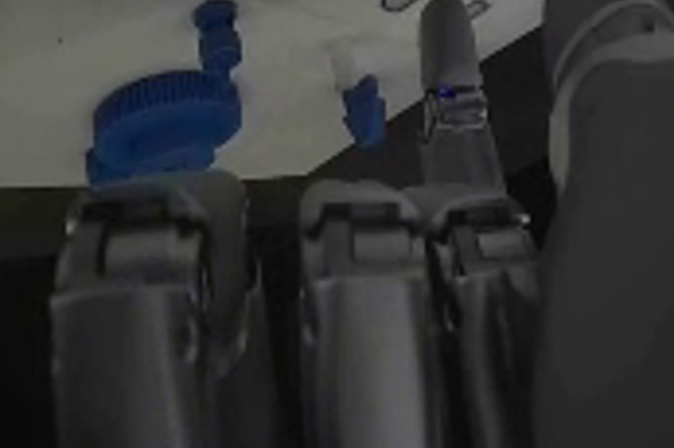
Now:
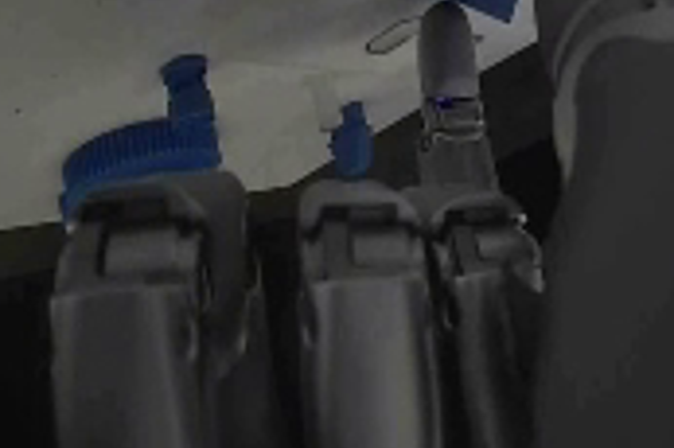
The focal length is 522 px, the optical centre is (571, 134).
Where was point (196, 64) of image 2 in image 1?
[227, 8]
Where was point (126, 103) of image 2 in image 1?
[160, 45]
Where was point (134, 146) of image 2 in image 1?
[163, 94]
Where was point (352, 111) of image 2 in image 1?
[367, 83]
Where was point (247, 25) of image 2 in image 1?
out of view
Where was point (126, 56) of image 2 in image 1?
out of view
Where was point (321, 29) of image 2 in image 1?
out of view
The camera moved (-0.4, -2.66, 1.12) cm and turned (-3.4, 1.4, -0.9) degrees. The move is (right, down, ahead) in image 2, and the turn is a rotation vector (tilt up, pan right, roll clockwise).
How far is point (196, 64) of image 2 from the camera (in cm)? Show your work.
Same point in image 1: (227, 8)
Lens distortion: too large to triangulate
Estimated depth ≈ 13.0 cm
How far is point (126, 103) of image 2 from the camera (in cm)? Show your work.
Same point in image 1: (160, 45)
Lens distortion: too large to triangulate
Estimated depth ≈ 12.8 cm
